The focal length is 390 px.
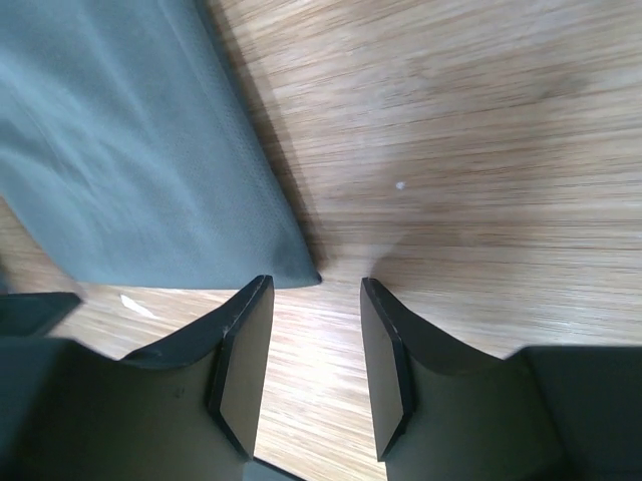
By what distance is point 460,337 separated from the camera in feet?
0.463

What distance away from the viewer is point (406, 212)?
0.127 metres

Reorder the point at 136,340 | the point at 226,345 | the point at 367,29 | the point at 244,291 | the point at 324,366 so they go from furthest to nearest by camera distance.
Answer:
the point at 136,340 → the point at 324,366 → the point at 244,291 → the point at 367,29 → the point at 226,345

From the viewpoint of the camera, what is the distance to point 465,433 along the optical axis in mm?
52

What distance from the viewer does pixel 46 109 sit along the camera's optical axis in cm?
18.9

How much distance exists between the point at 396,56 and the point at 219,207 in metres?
0.094

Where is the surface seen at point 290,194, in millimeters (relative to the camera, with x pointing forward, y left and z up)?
(150, 12, 17)

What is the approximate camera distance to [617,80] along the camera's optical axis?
84 mm

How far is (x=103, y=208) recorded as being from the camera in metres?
0.213

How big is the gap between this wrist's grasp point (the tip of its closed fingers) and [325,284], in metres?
0.016

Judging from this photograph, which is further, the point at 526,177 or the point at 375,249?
the point at 375,249

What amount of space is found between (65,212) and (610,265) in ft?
0.891

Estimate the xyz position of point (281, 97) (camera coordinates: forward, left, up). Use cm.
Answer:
(13.0, 1.4, 4.7)

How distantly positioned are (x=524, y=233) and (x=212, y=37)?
0.115 meters

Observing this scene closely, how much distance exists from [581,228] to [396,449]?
2.87 inches

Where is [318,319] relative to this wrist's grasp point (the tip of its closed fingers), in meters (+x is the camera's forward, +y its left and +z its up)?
(0.030, -0.001, -0.018)

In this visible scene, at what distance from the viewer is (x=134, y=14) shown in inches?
5.32

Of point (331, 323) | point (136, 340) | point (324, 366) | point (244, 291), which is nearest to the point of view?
point (244, 291)

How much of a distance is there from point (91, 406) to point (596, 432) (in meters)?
0.047

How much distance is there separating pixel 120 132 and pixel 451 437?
0.172m

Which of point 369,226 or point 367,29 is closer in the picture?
point 367,29

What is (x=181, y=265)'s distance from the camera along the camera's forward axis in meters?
0.203

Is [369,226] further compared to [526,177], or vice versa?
[369,226]

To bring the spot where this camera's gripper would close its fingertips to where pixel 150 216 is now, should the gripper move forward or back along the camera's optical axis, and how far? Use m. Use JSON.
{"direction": "forward", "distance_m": 0.045}

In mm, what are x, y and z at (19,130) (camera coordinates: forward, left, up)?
(213, 166, 60)

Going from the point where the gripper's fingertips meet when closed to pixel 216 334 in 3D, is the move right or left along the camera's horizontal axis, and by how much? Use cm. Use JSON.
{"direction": "left", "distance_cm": 2.1}

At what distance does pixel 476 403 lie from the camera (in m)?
0.048
